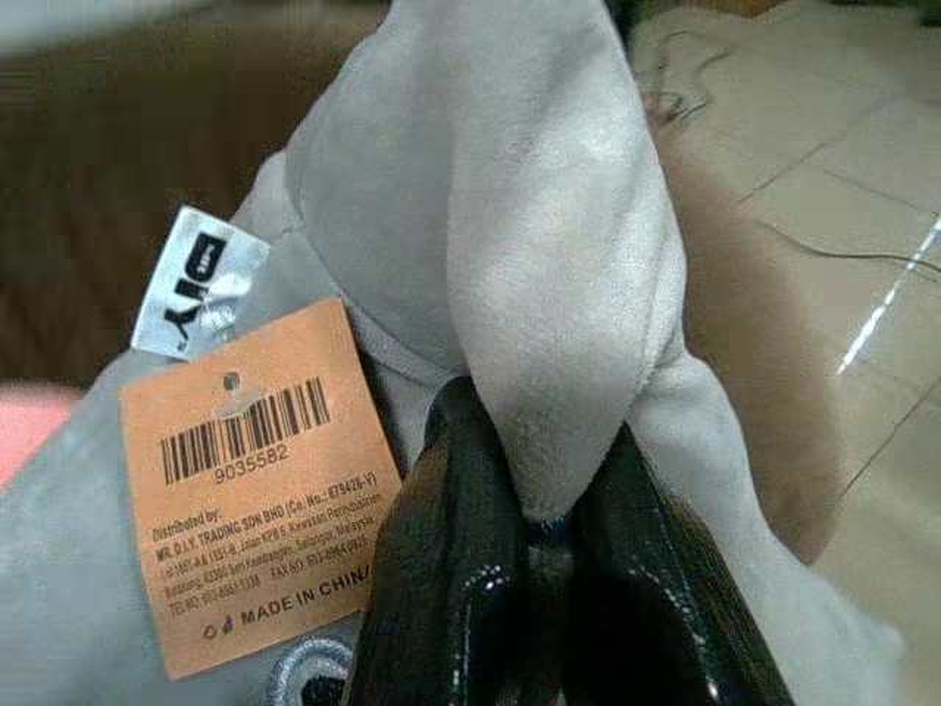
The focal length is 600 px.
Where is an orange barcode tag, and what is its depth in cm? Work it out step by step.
Location: (250, 484)
Opposite edges: (210, 355), (302, 634)
Size in pixels = √((302 − 210)² + (634 − 355)²) = 294 px
Actual size ≈ 5.6 cm
Depth = focal length × actual size / size in pixels = 600 × 5.6 / 294 = 11.4 cm
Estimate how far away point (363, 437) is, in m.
0.107
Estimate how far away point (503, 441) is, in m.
0.068
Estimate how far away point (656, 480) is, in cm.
6.6
